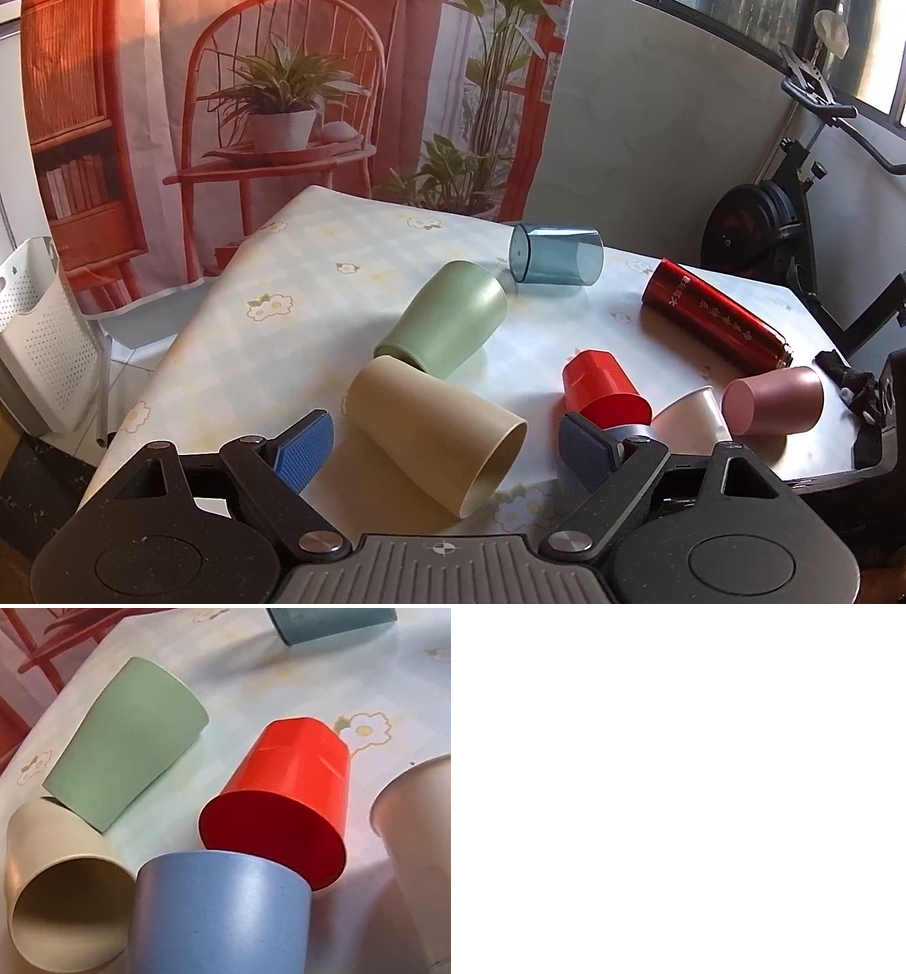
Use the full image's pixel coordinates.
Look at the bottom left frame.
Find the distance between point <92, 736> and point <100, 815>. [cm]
5.0cm.
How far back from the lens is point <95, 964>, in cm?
22.8cm.
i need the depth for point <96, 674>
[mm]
507mm.
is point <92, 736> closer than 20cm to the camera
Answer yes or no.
No.
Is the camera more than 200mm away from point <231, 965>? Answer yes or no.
No.
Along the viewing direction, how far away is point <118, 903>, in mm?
232mm.
